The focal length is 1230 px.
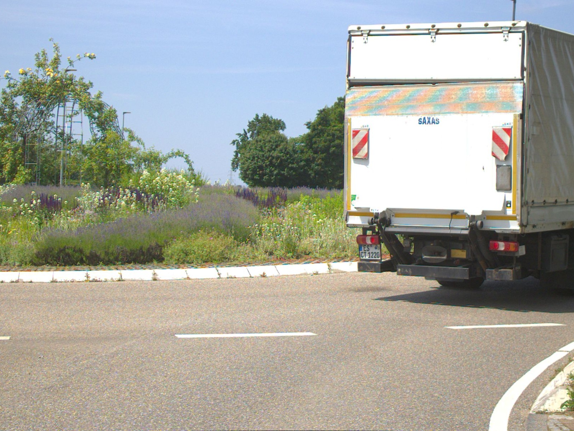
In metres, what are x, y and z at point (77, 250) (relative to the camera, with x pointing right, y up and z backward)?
(-3.35, -0.56, -19.66)

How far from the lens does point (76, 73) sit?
28.7m

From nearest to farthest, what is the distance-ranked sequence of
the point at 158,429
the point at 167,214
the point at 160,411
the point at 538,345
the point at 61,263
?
the point at 158,429
the point at 160,411
the point at 538,345
the point at 61,263
the point at 167,214

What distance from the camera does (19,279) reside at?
1852 cm

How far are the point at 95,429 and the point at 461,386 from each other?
3326 mm

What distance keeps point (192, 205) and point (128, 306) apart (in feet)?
31.9

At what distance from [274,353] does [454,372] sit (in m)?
1.75

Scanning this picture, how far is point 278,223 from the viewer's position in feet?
76.1

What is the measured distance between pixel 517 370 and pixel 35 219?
526 inches

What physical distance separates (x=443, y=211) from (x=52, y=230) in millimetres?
7221

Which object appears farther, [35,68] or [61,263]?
[35,68]

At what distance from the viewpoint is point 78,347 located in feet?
38.3

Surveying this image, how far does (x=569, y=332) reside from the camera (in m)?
13.6

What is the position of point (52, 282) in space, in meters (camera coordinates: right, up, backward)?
(-3.52, -1.00, -18.46)

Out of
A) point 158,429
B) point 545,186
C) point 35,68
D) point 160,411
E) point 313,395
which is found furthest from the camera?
point 35,68

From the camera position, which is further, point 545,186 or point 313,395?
point 545,186

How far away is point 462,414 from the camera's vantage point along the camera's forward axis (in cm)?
865

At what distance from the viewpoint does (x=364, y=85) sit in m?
16.3

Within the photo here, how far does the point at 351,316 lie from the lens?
14912 millimetres

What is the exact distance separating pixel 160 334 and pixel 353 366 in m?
2.74

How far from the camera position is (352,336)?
1288 centimetres

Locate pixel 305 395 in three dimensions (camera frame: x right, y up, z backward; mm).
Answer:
(134, -1332, -9152)

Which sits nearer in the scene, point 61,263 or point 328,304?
point 328,304
